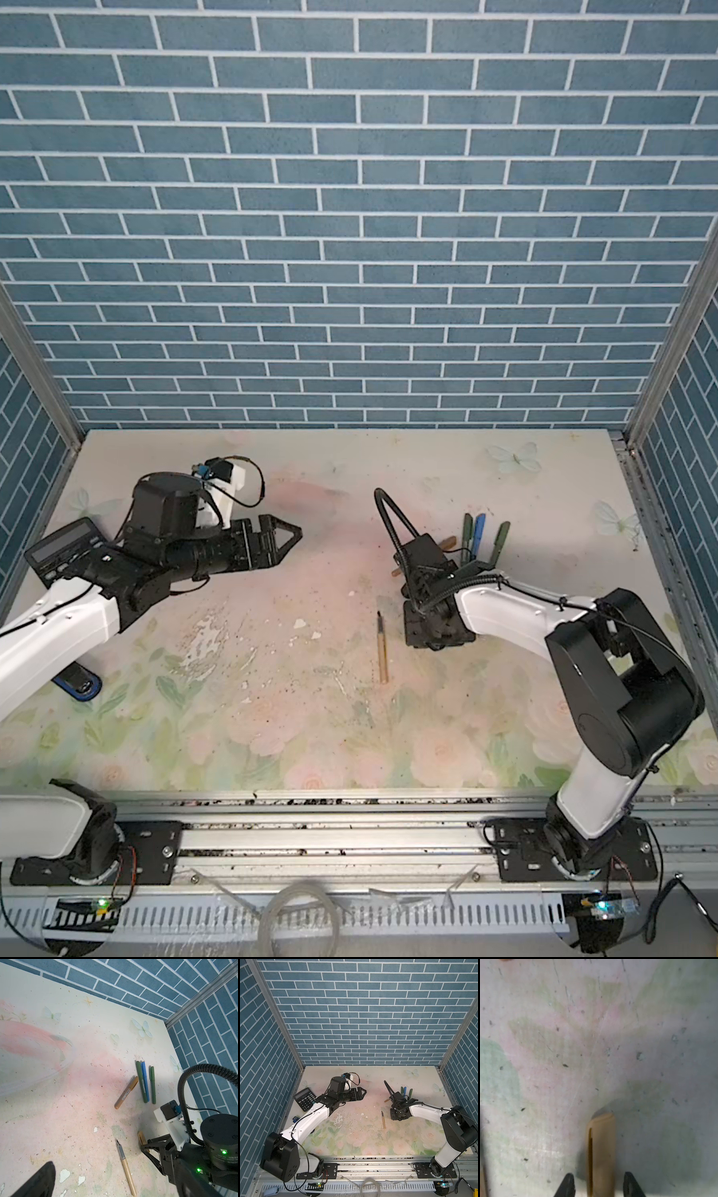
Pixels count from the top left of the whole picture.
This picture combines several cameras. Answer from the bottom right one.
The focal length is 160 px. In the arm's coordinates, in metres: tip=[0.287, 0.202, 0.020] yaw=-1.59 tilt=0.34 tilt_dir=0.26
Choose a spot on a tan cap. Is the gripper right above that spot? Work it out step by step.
Tan cap: at (602, 1157)
Going straight down, the gripper lands at: (595, 1181)
Offset right in the image ~ 0.005 m
Offset up in the image ~ 0.015 m
Image right, in the arm's axes = (cos(yaw), sin(yaw)) = (cos(-1.59), sin(-1.59)) = (-0.019, -1.000)
Image up, in the arm's axes = (-sin(yaw), cos(yaw)) = (1.000, -0.019)
Move = offset right * image right + offset up * image up = 0.005 * (-0.019, -1.000) + 0.015 * (1.000, -0.019) = (0.015, -0.005) m
New position = tip + move = (0.287, 0.202) + (0.015, -0.005) = (0.302, 0.197) m
Distance to move = sqrt(0.015**2 + (-0.005)**2) = 0.016 m
Lined up (within 0.02 m)? 0.016 < 0.02, so yes
